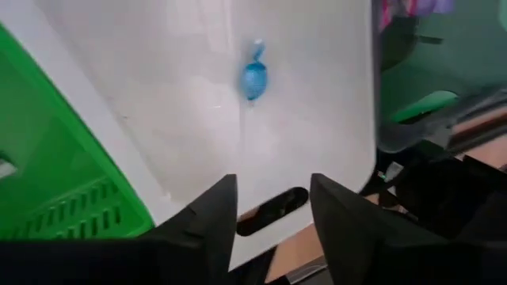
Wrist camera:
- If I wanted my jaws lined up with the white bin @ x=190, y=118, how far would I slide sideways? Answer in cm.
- left by 5.4 centimetres
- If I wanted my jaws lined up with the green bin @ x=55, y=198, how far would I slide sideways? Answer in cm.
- left by 14.2 centimetres
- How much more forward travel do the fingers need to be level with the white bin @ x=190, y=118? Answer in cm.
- approximately 8.1 centimetres
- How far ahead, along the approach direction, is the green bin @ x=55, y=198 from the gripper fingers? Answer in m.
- approximately 0.051 metres
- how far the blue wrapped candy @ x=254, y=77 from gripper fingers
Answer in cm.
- approximately 9.2 centimetres
